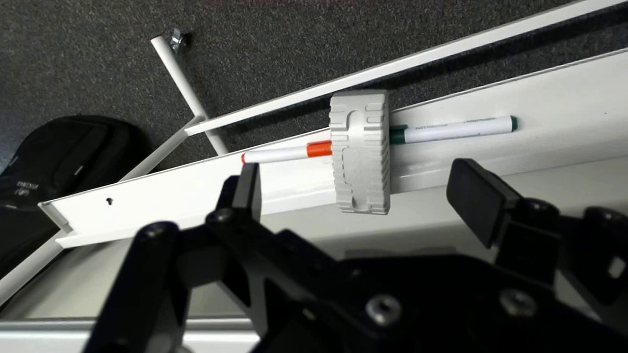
The range from the camera to the tray near <187, 191> is 52 centimetres.
The red-capped marker near <274, 154> lies at roughly 44 centimetres from the camera.
The green-capped marker near <459, 130> has a depth from the camera of 35 centimetres.
From where the picture was taken, the spot at pixel <23, 180> is about 116 centimetres away.
The spot at pixel <453, 84> and the spot at pixel <560, 88> differ in depth, and the closer of them is the spot at pixel <560, 88>.
Looking through the camera, the spot at pixel <263, 169> is about 46 centimetres away.
